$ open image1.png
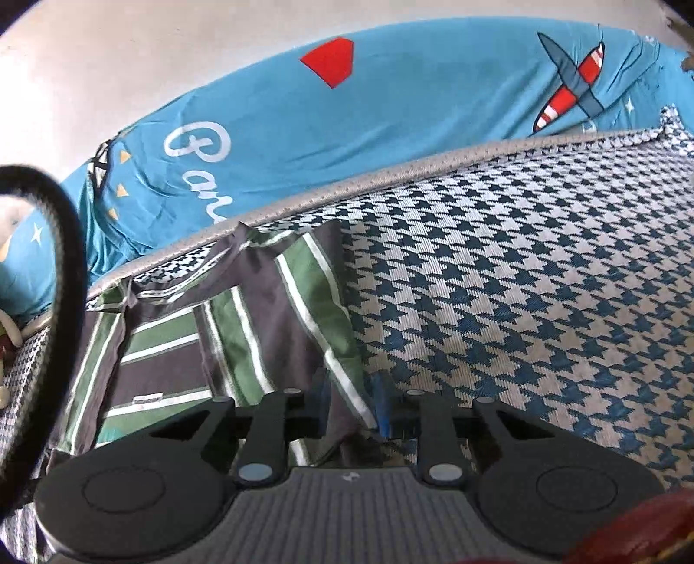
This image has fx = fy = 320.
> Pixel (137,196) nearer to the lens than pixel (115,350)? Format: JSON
{"result": false}
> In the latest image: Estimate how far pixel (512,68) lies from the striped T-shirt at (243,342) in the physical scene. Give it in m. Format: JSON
{"result_m": 0.390}
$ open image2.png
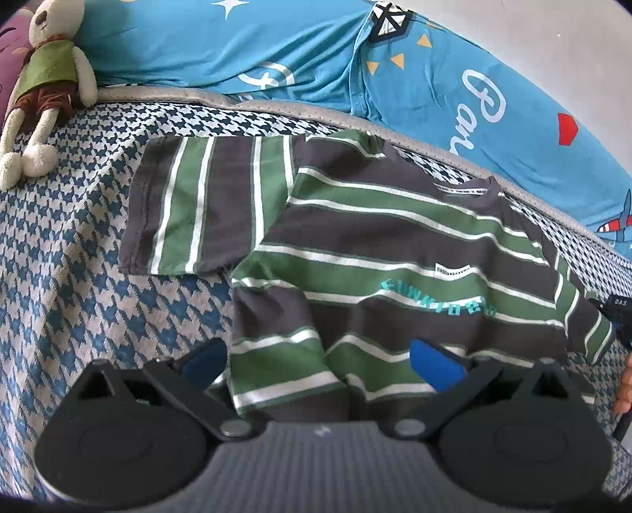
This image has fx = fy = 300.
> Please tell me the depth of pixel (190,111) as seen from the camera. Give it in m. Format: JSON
{"result_m": 0.288}
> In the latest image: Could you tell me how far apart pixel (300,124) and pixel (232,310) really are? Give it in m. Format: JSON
{"result_m": 0.234}
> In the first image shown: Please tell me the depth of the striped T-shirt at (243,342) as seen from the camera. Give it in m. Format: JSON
{"result_m": 0.220}
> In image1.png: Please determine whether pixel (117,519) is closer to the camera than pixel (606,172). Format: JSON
{"result": true}
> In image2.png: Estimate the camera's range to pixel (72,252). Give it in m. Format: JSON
{"result_m": 0.166}
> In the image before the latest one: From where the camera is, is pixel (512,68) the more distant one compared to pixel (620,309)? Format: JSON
{"result": true}
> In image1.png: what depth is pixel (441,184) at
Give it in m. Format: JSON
{"result_m": 0.288}
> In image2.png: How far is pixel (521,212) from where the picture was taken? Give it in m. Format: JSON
{"result_m": 0.322}
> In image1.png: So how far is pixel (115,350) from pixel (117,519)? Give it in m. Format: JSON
{"result_m": 0.289}
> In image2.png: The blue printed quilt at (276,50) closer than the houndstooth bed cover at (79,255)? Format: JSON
{"result": false}
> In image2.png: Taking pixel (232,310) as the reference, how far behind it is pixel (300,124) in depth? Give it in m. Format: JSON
{"result_m": 0.122}
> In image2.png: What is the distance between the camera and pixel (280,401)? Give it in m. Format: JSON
{"result_m": 0.127}
